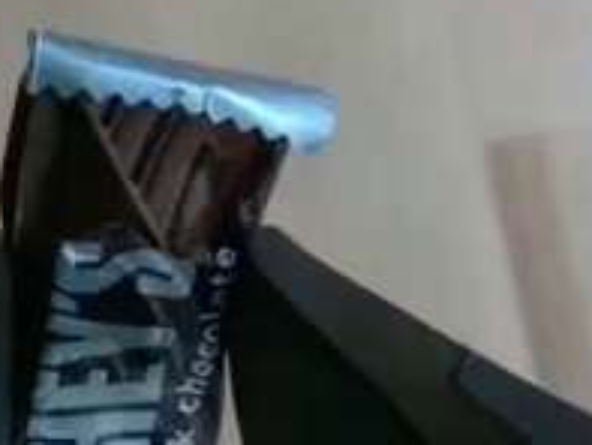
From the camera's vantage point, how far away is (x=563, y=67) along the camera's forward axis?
0.586 ft

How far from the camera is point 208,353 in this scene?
10.4 cm

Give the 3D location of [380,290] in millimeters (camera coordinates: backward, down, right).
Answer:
(-167, 10, 12)

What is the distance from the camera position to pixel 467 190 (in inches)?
6.78

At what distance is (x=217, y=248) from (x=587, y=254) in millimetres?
96

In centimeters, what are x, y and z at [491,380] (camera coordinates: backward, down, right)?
(-7.8, 1.1, 1.3)

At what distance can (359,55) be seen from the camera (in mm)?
167

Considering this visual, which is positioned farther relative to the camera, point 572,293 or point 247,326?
point 572,293

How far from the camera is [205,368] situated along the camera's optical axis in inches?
4.12

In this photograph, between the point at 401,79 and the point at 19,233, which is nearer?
the point at 19,233

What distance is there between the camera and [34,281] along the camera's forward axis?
93 mm

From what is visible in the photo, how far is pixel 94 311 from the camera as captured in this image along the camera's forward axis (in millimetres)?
96

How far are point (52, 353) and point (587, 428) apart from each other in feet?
0.157

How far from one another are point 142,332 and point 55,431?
0.013 m

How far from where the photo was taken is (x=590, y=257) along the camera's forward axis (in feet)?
0.587

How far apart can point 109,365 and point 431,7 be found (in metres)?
0.097

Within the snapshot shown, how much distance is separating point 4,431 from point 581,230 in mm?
115

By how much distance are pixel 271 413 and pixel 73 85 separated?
0.035 meters

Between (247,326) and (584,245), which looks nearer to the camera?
(247,326)

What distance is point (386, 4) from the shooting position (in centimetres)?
16.9

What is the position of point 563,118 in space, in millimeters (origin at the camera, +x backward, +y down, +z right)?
(-178, -18, 43)
